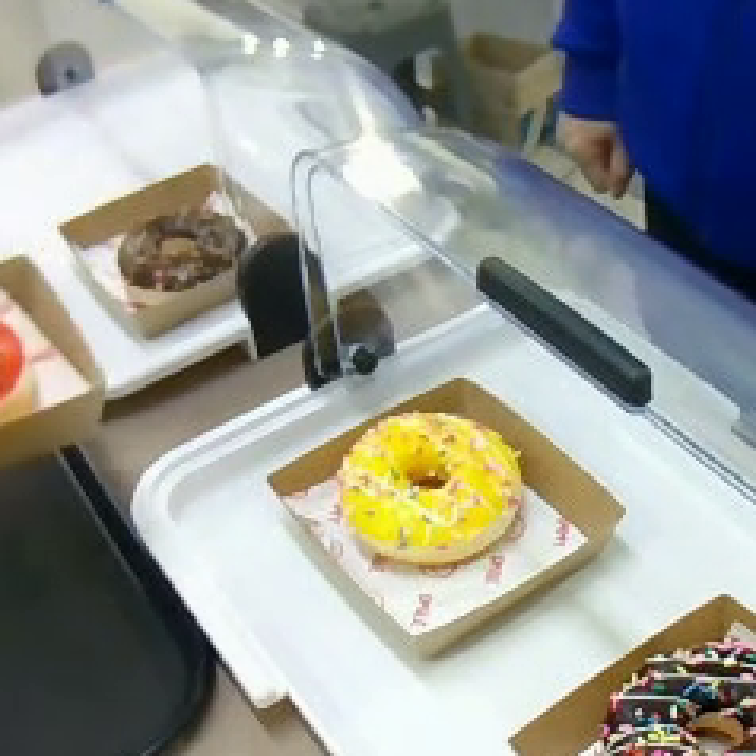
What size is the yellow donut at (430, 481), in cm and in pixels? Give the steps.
Actual size ≈ 9.2 cm
Opposite edges: (341, 489), (522, 489)
Size in pixels = 522 − 341 = 181 px
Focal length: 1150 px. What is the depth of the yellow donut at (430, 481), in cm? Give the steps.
Depth = focal length × actual size ÷ size in pixels = 1150 × 9.2 ÷ 181 = 58.5 cm
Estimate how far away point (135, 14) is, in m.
0.674
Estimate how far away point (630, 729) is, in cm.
46.9
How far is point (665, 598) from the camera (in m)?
0.564
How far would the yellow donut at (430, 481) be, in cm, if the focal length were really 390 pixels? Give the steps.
Depth = focal length × actual size ÷ size in pixels = 390 × 9.2 ÷ 181 = 19.8 cm
